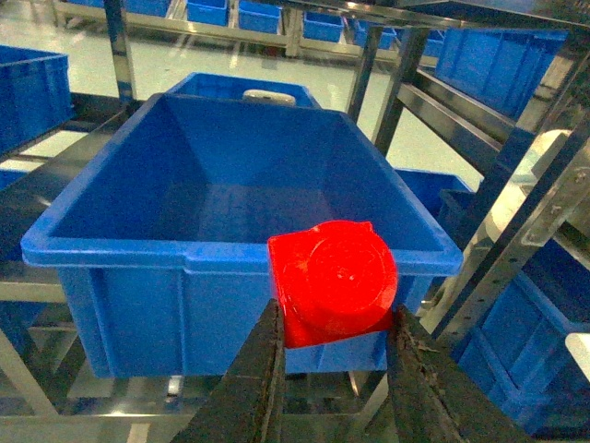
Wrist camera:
<question>What's the distance from my viewpoint to the red block @ (332, 281)?</question>
<answer>about 8.8 centimetres</answer>
<question>What's the distance from my viewpoint to the point at (363, 89)?</question>
<answer>about 107.3 centimetres</answer>
<question>What's the distance from my viewpoint to the point at (552, 333)?</question>
<answer>about 56.2 centimetres</answer>
<question>What's the distance from my viewpoint to the point at (412, 407)?</question>
<answer>about 8.0 centimetres</answer>
<question>What's the distance from my viewpoint to the point at (428, 390)?</question>
<answer>about 7.2 centimetres</answer>
<question>What's the distance from my viewpoint to the point at (504, 311)?</question>
<answer>about 66.4 centimetres</answer>
